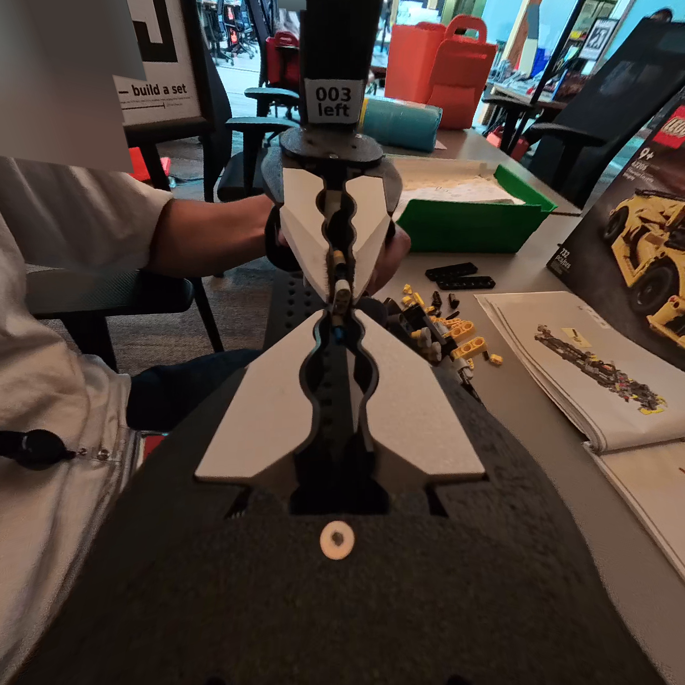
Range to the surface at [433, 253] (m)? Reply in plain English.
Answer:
In camera coordinates, the surface at [433, 253] has a depth of 0.558 metres.
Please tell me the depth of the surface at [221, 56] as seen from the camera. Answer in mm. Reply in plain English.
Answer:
In camera coordinates, the surface at [221, 56] has a depth of 4477 millimetres.
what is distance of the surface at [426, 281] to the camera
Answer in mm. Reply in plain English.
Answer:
The z-distance from the camera to the surface at [426, 281] is 494 millimetres.
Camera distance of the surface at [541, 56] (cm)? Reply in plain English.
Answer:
Relative to the camera, the surface at [541, 56] sits at a depth of 385.1 centimetres.
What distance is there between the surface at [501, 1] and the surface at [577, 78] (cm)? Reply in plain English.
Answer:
The distance from the surface at [501, 1] to the surface at [577, 78] is 334.1 centimetres.
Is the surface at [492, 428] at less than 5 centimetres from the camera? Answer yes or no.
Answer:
No.
